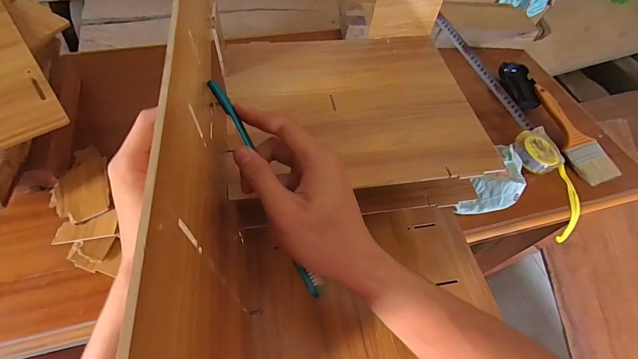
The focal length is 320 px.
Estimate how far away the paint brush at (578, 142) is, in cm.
52.3
